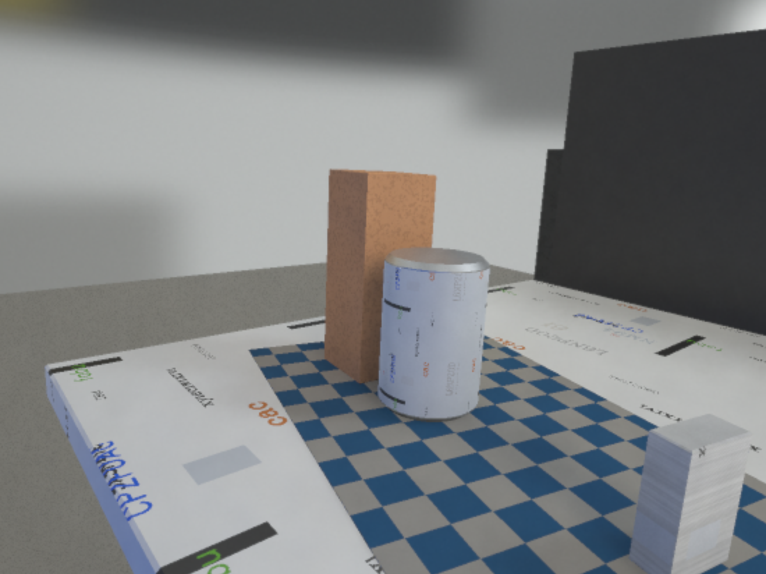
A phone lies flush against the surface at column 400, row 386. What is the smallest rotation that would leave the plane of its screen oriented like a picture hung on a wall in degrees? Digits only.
0
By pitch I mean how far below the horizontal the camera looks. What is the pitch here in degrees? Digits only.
13
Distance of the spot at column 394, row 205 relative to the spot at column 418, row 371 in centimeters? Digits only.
12.8
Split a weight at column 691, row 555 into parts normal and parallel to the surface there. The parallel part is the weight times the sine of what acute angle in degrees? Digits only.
90
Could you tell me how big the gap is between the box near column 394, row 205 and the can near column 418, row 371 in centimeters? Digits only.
1.2
